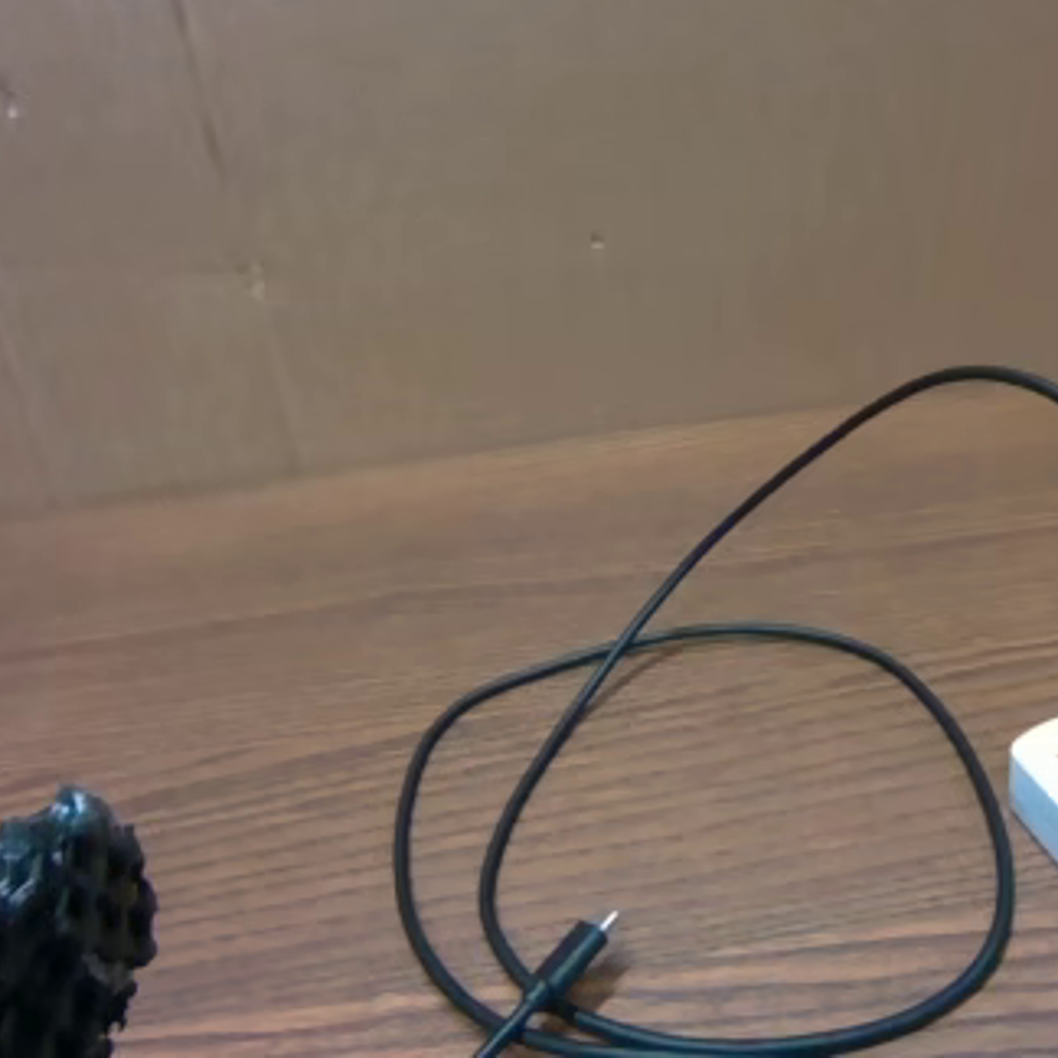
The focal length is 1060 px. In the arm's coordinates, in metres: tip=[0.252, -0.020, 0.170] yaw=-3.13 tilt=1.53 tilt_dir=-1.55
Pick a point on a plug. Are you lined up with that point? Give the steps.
Plug: at (586, 945)
Where the gripper would land, going straight down: below the picture
Offset right in the picture ≈ -0.043 m
Offset up in the picture ≈ 0.129 m
Picture right, in the arm's axes = (cos(yaw), sin(yaw)) = (cos(-3.13), sin(-3.13)) = (-1.000, -0.012)
Picture up, in the arm's axes = (-sin(yaw), cos(yaw)) = (0.012, -1.000)
Move = offset right × picture right + offset up × picture up = -0.043 × (-1.000, -0.012) + 0.129 × (0.012, -1.000) = (0.045, -0.128) m
New position = tip + move = (0.252, -0.020) + (0.045, -0.128) = (0.297, -0.148) m
Length of the move = √(0.045² + (-0.128)²) = 0.136 m
Lined up (within 0.02 m)? 0.136 ≥ 0.02, so no
